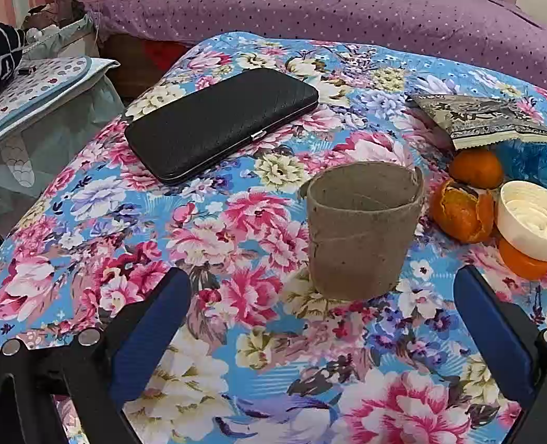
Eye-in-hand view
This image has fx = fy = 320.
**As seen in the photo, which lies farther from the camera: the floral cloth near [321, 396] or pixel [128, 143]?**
Probably pixel [128, 143].

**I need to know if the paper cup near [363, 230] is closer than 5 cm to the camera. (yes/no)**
No.

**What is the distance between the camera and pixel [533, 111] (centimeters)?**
Roughly 24.9 cm from the viewpoint.

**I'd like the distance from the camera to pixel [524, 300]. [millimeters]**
That's 133 mm.

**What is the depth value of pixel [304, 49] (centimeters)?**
Approximately 34.5 cm.

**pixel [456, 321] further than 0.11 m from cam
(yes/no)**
Yes.

